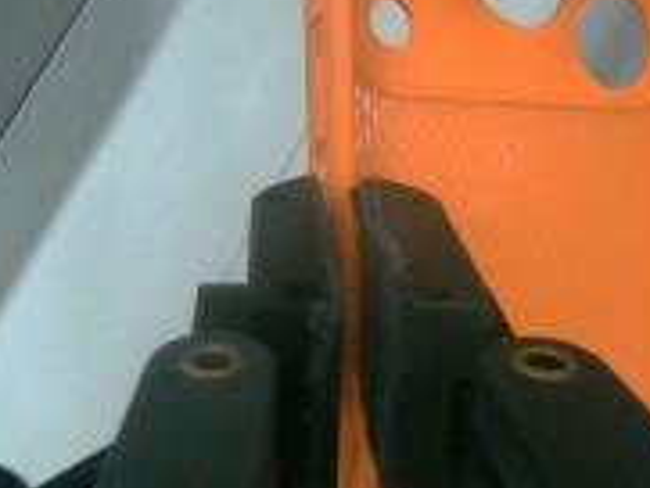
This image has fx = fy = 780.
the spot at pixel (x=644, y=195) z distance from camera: 4.5 inches
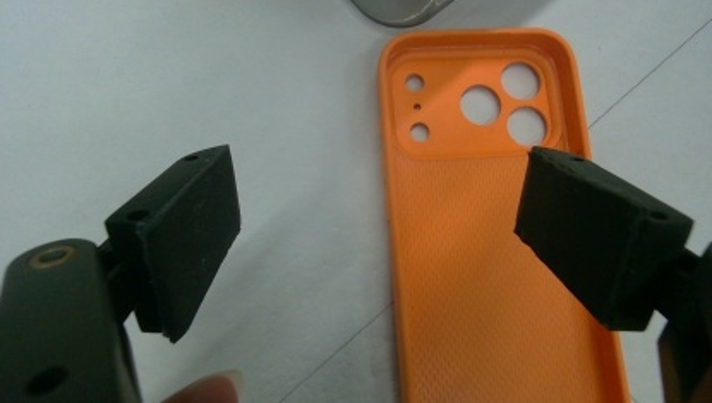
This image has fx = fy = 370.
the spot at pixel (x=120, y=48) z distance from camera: 5.6 inches
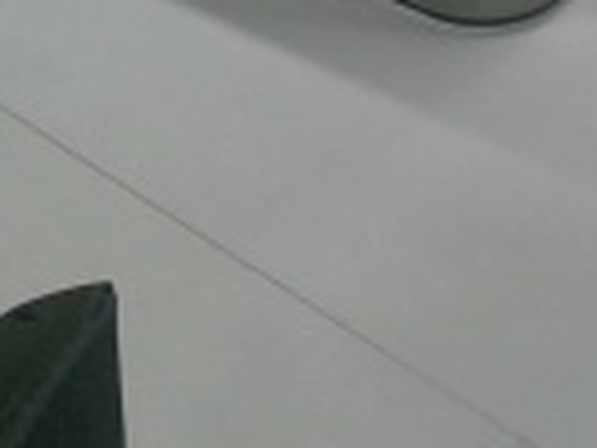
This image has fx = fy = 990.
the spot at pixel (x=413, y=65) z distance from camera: 8.7 inches
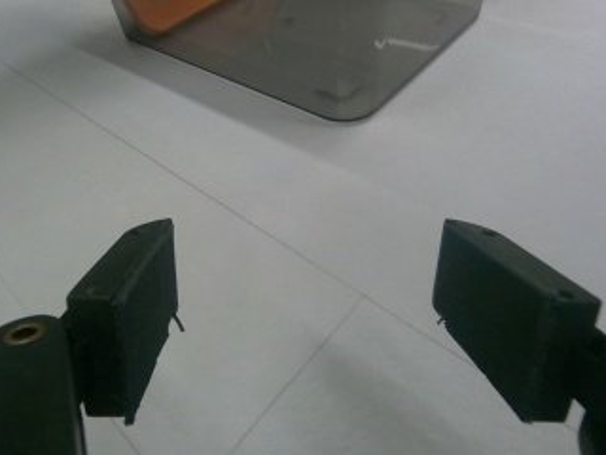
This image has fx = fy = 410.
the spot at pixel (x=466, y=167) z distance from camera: 8.0 inches
